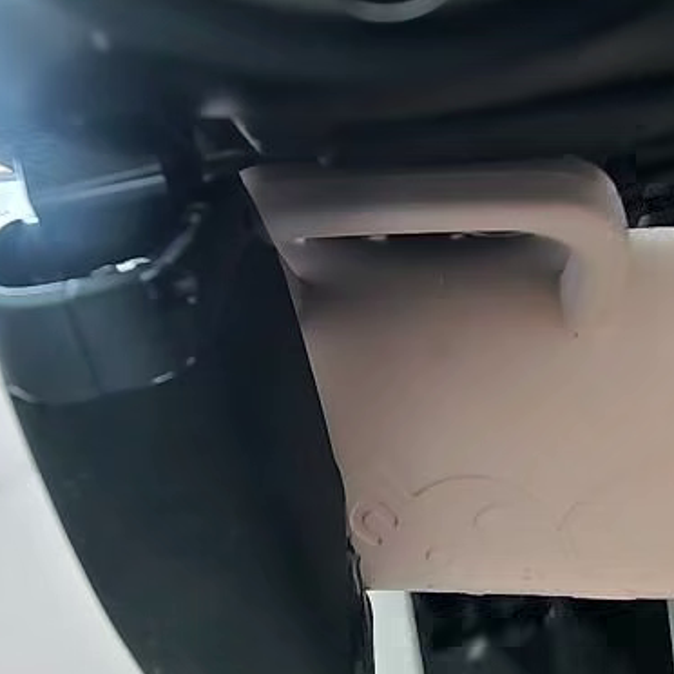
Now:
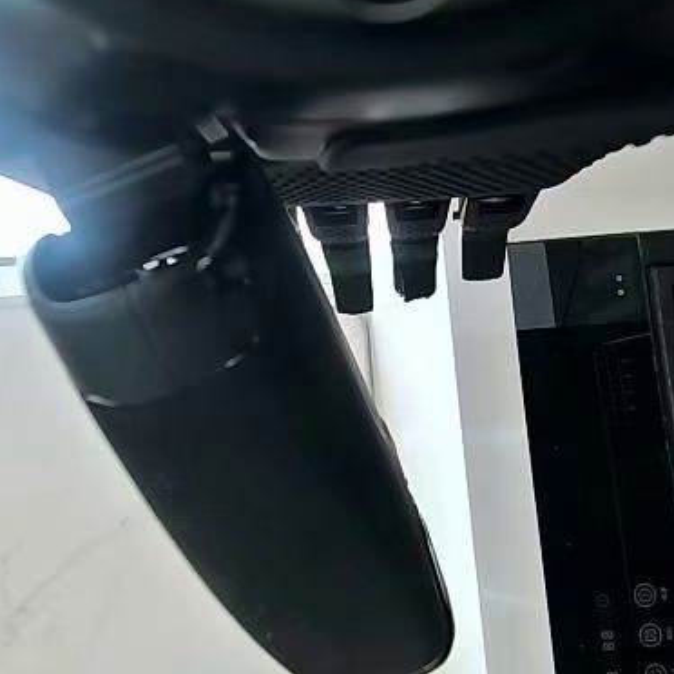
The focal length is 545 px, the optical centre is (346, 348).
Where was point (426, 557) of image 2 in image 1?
on the gripper
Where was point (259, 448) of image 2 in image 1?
on the gripper
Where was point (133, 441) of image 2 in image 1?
on the gripper
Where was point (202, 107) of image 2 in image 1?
on the gripper
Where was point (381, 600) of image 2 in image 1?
on the gripper
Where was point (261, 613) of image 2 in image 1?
on the gripper
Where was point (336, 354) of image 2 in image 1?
on the gripper
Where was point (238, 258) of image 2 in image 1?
on the gripper
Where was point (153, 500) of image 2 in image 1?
on the gripper
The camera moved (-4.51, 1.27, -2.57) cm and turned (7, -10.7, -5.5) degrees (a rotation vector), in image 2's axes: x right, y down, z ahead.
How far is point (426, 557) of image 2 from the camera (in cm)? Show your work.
Same point in image 1: it moves with the camera, so can't triangulate
Estimated depth ≈ 7.7 cm
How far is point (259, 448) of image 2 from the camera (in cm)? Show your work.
Same point in image 1: it moves with the camera, so can't triangulate
Estimated depth ≈ 5.7 cm
